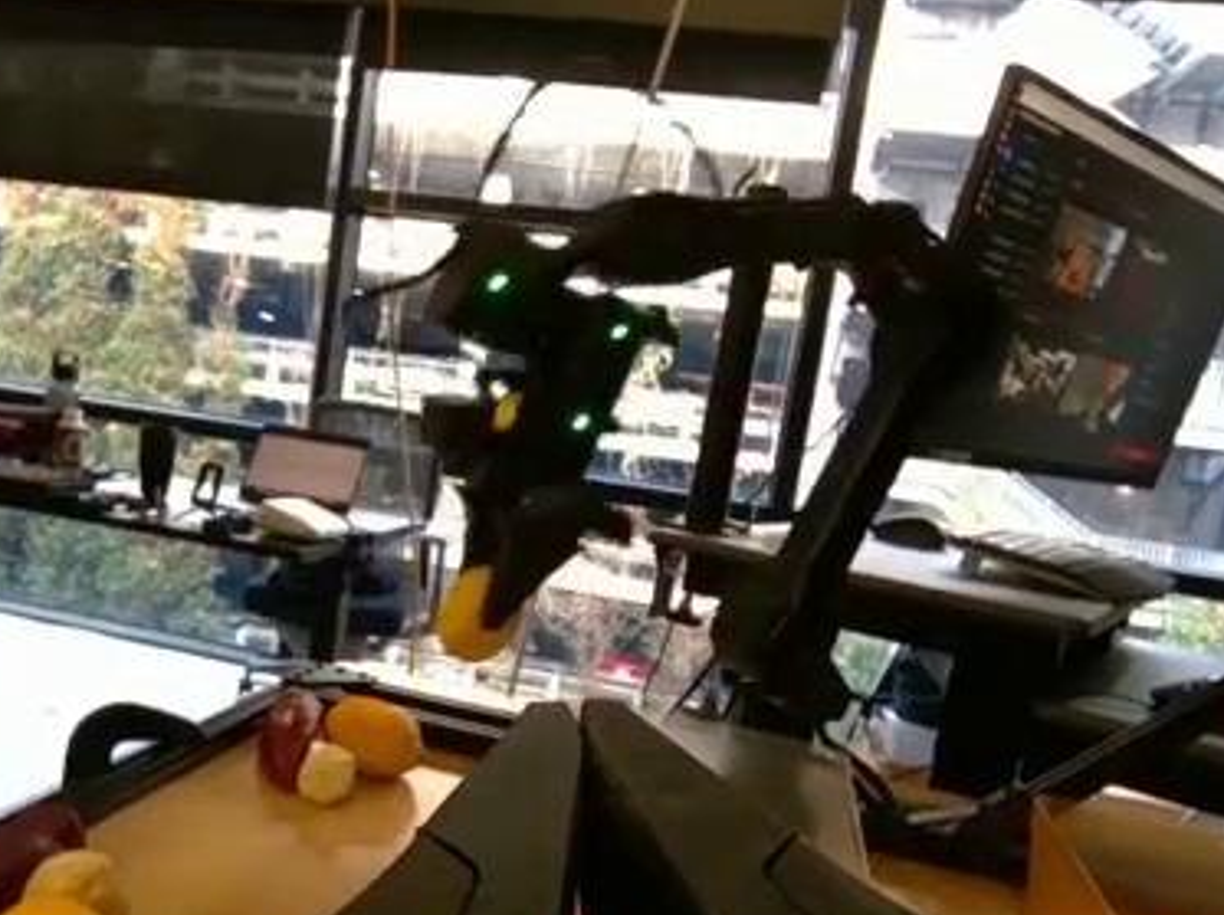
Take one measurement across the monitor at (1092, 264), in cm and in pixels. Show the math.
Real size ≈ 34.2 cm
Endpoints: (1016, 467), (1141, 135)
Size in the image = √((1141 − 1016)² + (467 − 135)²) = 355 px
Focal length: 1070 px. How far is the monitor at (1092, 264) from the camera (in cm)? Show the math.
Distance = focal length × real size ÷ size in the image = 1070 × 34.2 ÷ 355 = 103.1 cm
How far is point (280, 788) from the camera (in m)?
0.677
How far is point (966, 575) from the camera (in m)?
1.106
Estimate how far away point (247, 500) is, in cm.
250.3
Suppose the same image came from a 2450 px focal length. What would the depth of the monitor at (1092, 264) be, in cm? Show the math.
Distance = focal length × real size ÷ size in the image = 2450 × 34.2 ÷ 355 = 236.0 cm
